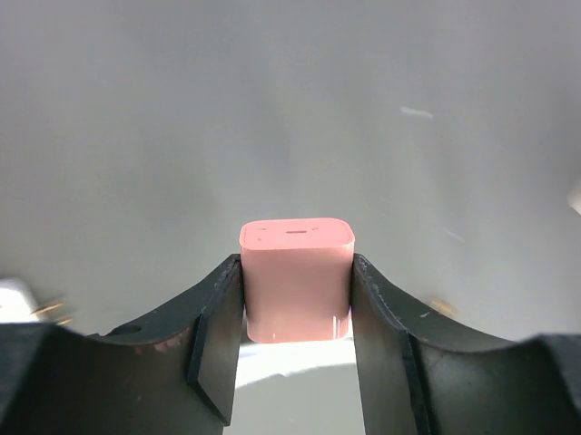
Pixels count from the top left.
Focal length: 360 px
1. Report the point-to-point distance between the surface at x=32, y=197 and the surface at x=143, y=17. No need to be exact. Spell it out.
One hundred thirty-one millimetres.
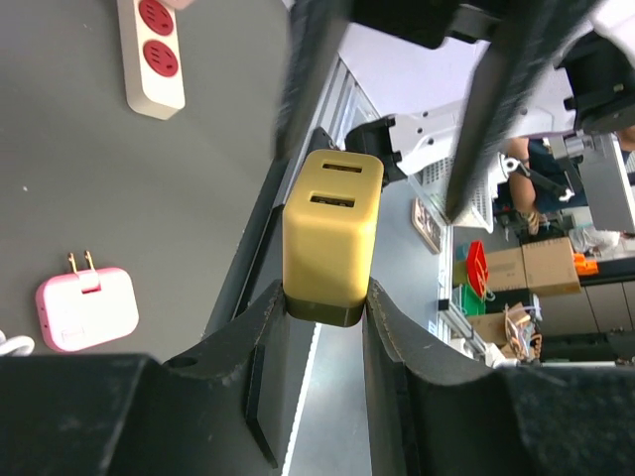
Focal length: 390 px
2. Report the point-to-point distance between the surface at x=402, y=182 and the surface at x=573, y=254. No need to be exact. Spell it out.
Three thousand nine hundred sixty-six millimetres.
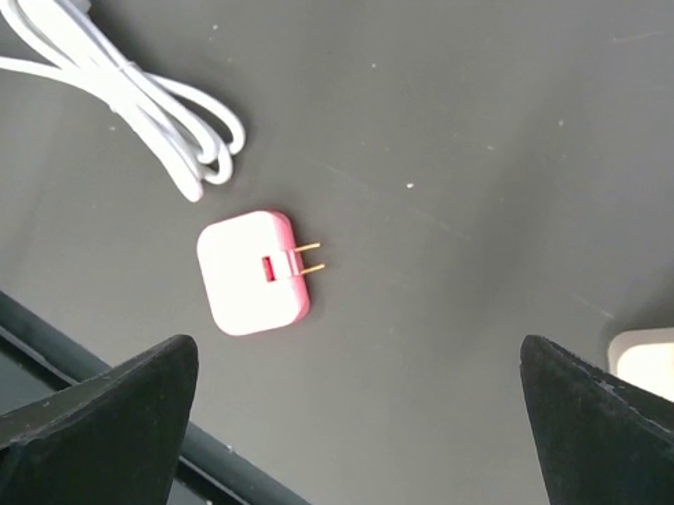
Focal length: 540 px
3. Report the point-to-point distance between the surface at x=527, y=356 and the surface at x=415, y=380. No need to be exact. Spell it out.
One hundred fifty-six millimetres.
